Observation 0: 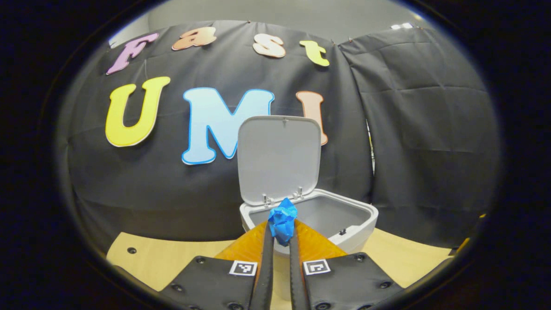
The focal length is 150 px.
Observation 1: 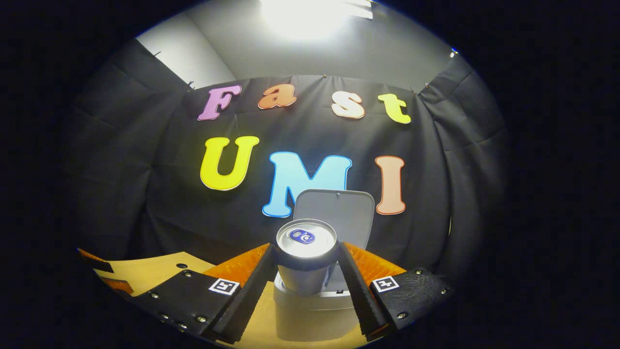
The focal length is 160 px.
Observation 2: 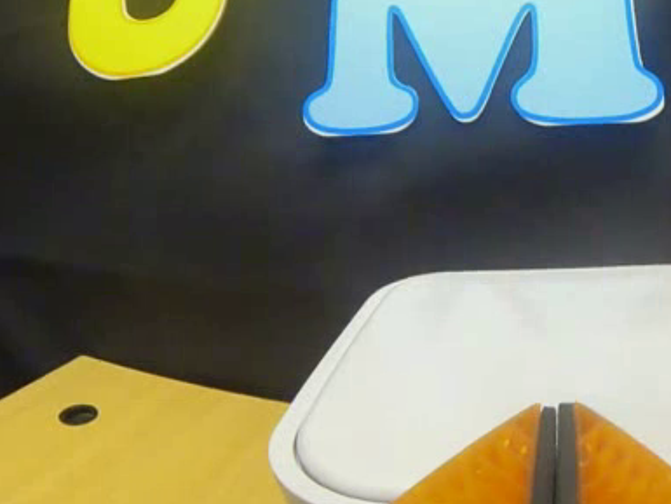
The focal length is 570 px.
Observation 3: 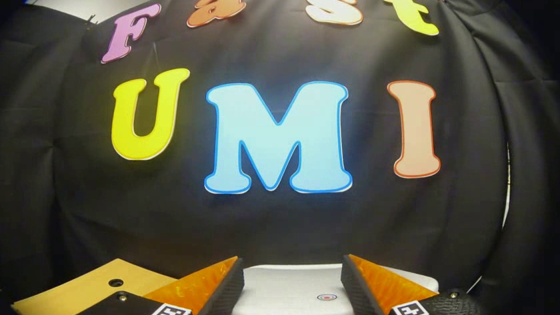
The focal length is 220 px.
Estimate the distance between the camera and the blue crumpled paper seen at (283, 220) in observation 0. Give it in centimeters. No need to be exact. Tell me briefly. Roughly 12 centimetres.
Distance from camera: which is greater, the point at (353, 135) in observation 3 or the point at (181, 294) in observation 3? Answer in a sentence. It's the point at (353, 135) in observation 3.
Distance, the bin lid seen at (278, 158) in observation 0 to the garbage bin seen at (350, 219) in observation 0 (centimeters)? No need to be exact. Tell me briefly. approx 21 centimetres
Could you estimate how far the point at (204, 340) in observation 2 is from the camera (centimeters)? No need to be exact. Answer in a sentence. The camera is 69 centimetres from the point at (204, 340) in observation 2.
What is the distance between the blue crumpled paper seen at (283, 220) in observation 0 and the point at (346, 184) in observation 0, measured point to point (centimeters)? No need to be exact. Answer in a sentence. I'd say 83 centimetres.
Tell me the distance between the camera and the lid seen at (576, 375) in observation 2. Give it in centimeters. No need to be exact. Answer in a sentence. It's roughly 19 centimetres from the lens.
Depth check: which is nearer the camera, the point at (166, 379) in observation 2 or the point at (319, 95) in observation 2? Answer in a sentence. It's the point at (319, 95) in observation 2.
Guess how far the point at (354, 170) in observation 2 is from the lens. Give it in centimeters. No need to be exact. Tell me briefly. Somewhere near 55 centimetres.
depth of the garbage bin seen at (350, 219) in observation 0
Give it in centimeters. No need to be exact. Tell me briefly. About 24 centimetres from the camera.
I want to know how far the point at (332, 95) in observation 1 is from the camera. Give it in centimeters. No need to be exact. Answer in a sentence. I'd estimate 73 centimetres.
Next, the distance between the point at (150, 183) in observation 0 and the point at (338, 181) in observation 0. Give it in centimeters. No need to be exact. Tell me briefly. Straight line: 94 centimetres.
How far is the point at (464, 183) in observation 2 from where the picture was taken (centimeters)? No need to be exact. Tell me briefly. Around 52 centimetres.
